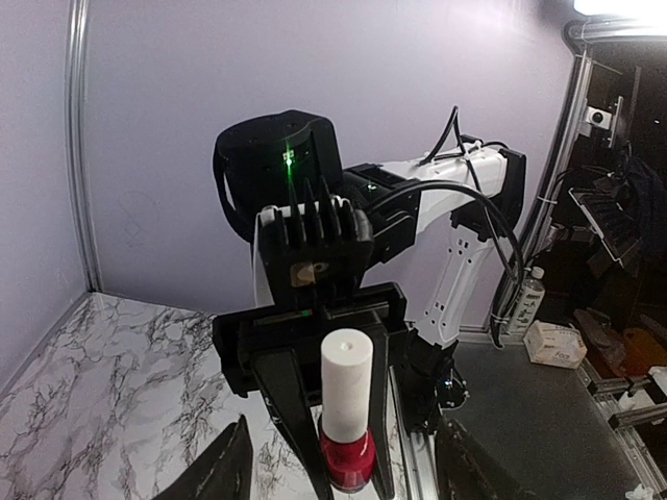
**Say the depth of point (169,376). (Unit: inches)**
Somewhere near 21.8 in.

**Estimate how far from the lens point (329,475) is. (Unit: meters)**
Maybe 0.126 m.

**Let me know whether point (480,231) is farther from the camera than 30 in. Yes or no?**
no

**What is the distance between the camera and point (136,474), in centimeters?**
It's 37.7 cm away.

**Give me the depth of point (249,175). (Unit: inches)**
That's 7.6 in.

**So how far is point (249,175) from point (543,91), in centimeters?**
Approximately 65.6 cm.

